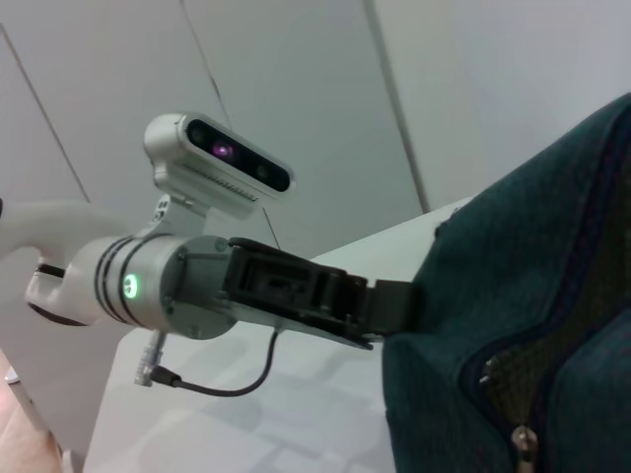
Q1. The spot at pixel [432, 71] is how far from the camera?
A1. Approximately 95.7 cm

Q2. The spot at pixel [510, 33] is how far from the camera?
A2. Approximately 70.0 cm

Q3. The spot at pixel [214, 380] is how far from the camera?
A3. Approximately 49.7 cm

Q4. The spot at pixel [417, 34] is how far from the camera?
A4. Approximately 95.4 cm

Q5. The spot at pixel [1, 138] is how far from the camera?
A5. Approximately 102.3 cm

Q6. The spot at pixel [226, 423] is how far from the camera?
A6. Approximately 43.8 cm

